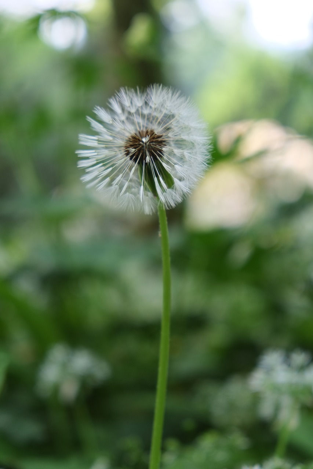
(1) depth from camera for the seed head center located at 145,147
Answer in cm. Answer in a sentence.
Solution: The camera is separated from the seed head center located at 145,147 by 21.9 cm.
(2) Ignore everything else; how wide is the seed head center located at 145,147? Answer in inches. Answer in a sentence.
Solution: The seed head center located at 145,147 is approximately 0.6 in in width.
